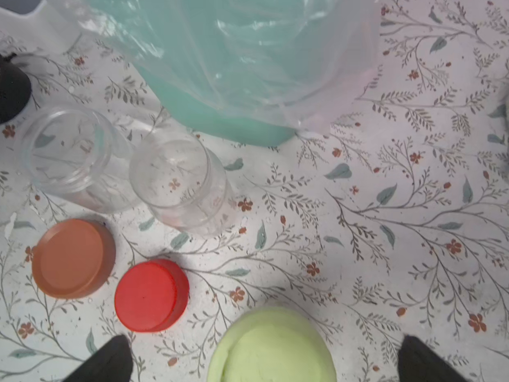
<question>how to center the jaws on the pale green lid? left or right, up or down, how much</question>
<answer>0.004 m to the right, 0.089 m down.</answer>
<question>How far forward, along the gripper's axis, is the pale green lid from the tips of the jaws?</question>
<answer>0.048 m.</answer>
